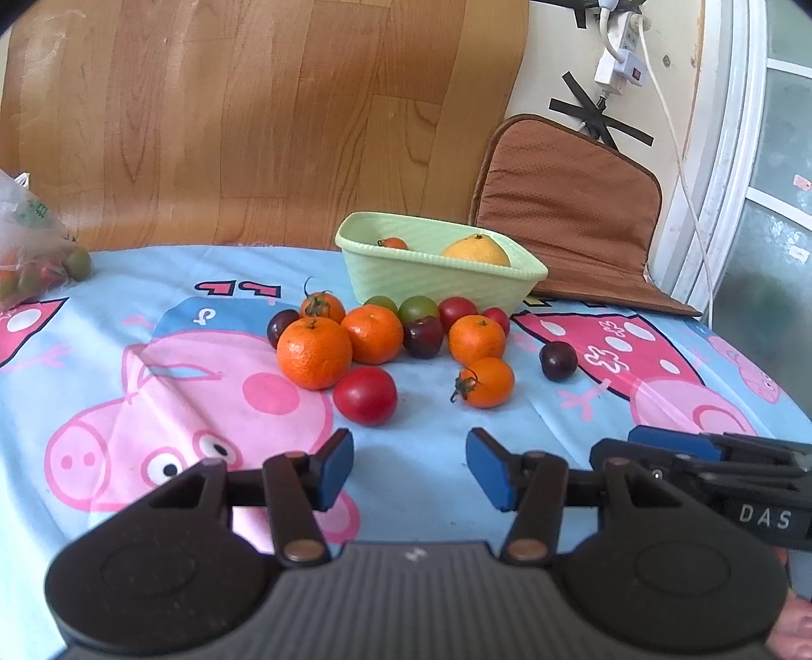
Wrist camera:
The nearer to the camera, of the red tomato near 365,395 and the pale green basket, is the red tomato.
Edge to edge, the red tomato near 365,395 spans 29mm.
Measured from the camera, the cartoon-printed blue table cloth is 177mm away.
